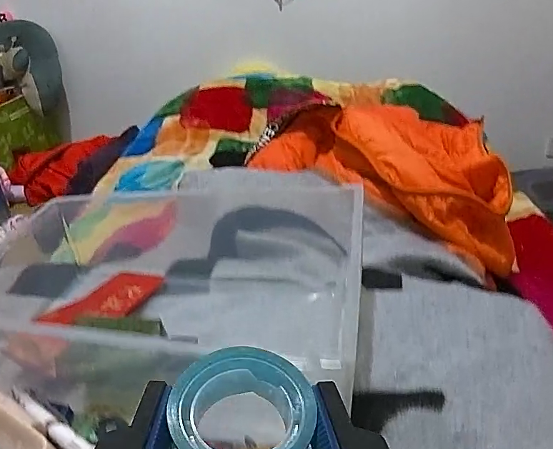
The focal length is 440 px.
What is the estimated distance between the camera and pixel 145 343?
18.1 cm

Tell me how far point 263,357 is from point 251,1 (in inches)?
68.76

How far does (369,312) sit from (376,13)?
1574mm

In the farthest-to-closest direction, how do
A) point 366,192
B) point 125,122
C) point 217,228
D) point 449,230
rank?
point 125,122 > point 366,192 > point 449,230 > point 217,228

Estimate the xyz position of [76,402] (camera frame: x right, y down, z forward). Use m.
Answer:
(-0.118, 0.103, 0.225)

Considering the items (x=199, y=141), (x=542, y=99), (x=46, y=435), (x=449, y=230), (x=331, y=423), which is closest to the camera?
(x=331, y=423)

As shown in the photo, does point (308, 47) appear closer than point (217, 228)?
No

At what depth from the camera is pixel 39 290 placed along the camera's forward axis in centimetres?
32.1

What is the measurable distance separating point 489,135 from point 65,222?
1798 mm

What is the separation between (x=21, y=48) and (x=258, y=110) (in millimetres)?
1393

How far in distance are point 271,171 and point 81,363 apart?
0.36 meters

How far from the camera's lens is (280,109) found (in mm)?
905

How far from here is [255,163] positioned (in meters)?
0.61

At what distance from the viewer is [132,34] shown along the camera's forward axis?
170.0 cm

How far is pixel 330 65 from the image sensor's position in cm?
169.4

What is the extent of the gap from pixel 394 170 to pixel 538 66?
1.52 meters

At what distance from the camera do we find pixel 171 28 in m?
1.68

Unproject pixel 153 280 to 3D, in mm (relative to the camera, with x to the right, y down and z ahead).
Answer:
(-98, 44, 342)

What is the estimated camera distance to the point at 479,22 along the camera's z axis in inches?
58.44

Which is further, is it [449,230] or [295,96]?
[295,96]

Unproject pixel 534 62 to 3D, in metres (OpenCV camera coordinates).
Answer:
(1.067, -0.701, 1.514)

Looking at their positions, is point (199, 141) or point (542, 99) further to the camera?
point (542, 99)

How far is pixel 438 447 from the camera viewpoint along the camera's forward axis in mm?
195
